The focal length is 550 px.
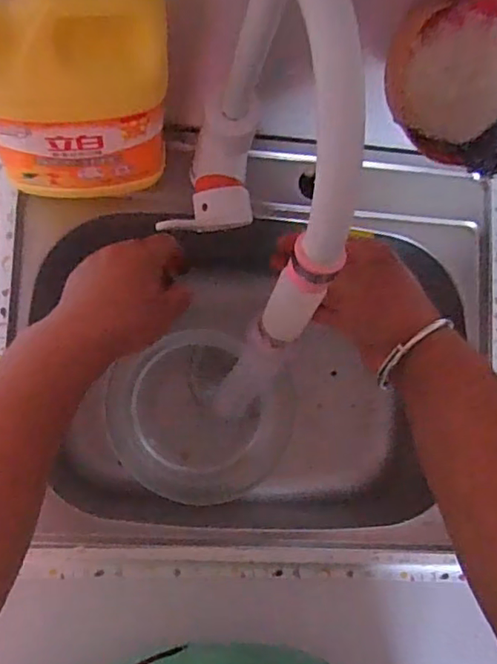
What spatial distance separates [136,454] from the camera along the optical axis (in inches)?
24.15

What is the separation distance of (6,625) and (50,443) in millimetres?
304

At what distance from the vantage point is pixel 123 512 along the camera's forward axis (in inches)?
23.03

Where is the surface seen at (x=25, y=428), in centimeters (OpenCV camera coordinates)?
(-12.0, 5.2, 28.3)

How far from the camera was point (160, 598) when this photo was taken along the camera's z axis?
513 millimetres

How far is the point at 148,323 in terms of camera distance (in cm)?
36.7

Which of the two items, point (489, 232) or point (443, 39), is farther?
point (489, 232)

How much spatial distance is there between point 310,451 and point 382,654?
286mm

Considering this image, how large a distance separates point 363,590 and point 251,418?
0.222m

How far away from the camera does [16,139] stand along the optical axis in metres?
0.431

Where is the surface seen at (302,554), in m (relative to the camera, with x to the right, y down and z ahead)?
(0.055, 0.226, 0.543)

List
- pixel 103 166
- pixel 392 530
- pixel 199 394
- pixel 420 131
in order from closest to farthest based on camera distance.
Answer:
pixel 420 131 → pixel 103 166 → pixel 392 530 → pixel 199 394

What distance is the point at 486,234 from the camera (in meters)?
0.630

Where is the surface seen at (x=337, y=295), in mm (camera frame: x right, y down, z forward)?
(61, -23, 394)

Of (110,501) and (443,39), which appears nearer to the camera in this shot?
(443,39)

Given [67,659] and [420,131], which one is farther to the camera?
[67,659]

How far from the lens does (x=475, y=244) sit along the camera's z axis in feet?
2.087

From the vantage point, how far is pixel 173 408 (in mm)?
696

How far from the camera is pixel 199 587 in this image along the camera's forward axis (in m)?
0.521

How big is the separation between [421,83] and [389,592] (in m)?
0.453

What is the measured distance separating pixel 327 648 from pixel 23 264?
0.494 m

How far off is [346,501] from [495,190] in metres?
0.376

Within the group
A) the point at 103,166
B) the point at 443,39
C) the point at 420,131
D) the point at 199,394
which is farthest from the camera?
the point at 199,394
